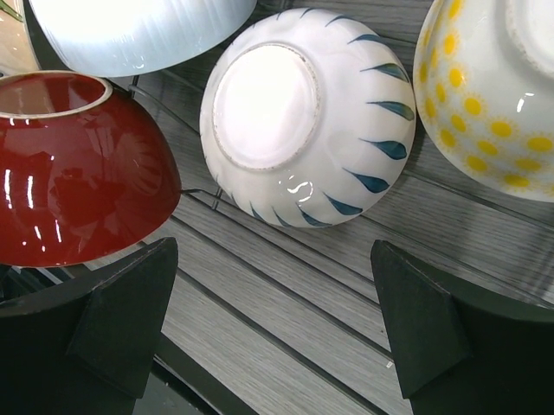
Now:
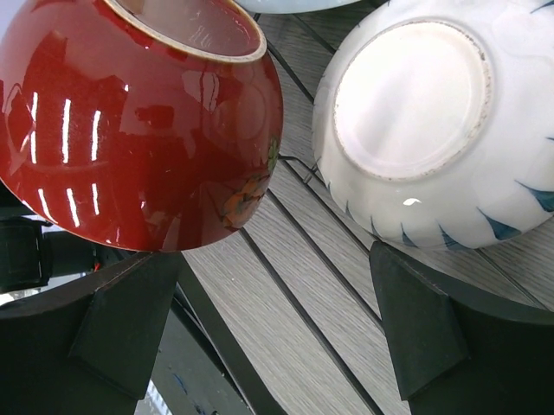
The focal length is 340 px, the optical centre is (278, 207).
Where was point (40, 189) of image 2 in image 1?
out of view
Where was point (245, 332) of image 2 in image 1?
[183, 332]
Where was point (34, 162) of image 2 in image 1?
out of view
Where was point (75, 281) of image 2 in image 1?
on the gripper
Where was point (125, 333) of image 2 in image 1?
on the gripper
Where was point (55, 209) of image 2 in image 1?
moved
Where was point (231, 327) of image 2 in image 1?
[168, 331]
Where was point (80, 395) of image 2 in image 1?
on the gripper
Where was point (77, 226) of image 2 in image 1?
moved
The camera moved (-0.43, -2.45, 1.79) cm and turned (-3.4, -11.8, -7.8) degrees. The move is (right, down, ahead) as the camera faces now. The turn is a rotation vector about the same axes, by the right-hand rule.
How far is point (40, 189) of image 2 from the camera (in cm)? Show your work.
In image 1: out of view, so can't triangulate
Estimated depth: about 10.6 cm
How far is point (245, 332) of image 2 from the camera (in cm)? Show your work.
In image 1: (183, 332)
Lens distortion: small
Without the rotation = (183, 332) rotated by (3.4, 11.8, 7.8) degrees = (243, 297)
Parallax in y = 297 - 332 = -35 px
Pixels from centre = 297 - 207 = 90 px
Depth = (focal length * move down - pixels from centre * move ahead) / parallax = (340 * (-2.45) - 90 * 1.79) / (-35) = (-833 - 161.1) / (-35) = -994.1 / (-35) = 28.4 cm
